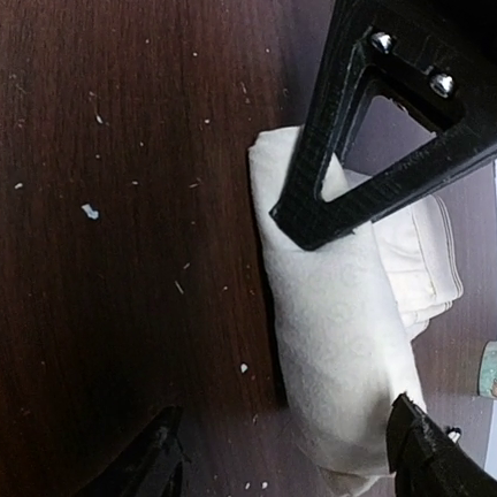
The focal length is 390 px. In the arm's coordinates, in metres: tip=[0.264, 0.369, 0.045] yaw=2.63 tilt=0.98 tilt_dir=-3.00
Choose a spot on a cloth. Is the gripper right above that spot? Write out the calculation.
Cloth: pixel (346, 361)
Where the gripper would land: (211, 399)
Gap right in the picture ≈ 0.021 m
Gap up in the picture ≈ 0.014 m
Picture right, in the arm's axes = (cos(yaw), sin(yaw)) = (cos(2.63), sin(2.63)) = (-0.872, 0.490)
Picture up, in the arm's axes = (-sin(yaw), cos(yaw)) = (-0.490, -0.872)
Move = gap right * picture right + gap up * picture up = 0.021 * (-0.872, 0.490) + 0.014 * (-0.490, -0.872) = (-0.025, -0.002) m
New position = tip + move = (0.264, 0.369) + (-0.025, -0.002) = (0.239, 0.367) m
Distance to move = sqrt((-0.025)^2 + (-0.002)^2) = 0.025 m
Lined up (within 0.02 m)? 0.025 >= 0.02, so no
